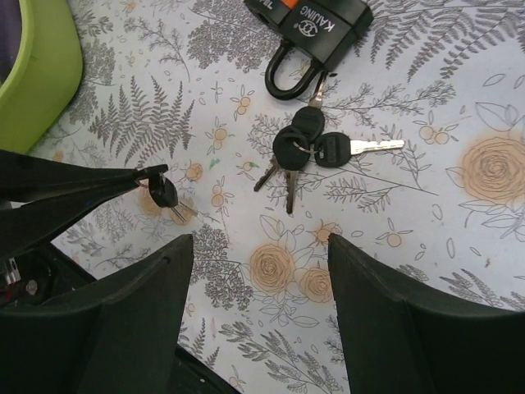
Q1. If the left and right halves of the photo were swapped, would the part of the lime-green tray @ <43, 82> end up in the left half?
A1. no

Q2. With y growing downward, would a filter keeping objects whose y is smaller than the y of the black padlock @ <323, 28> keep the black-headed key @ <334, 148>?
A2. no

